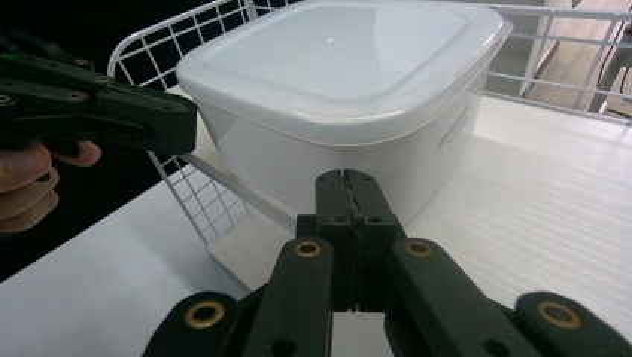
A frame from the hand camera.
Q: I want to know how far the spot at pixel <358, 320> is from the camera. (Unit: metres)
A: Maybe 0.299 m.
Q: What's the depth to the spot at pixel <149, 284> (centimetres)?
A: It's 38.3 cm away.
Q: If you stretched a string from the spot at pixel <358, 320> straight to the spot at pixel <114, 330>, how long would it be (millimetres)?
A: About 263 mm.
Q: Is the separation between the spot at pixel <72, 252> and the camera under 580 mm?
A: yes
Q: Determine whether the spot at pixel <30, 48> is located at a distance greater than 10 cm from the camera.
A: yes
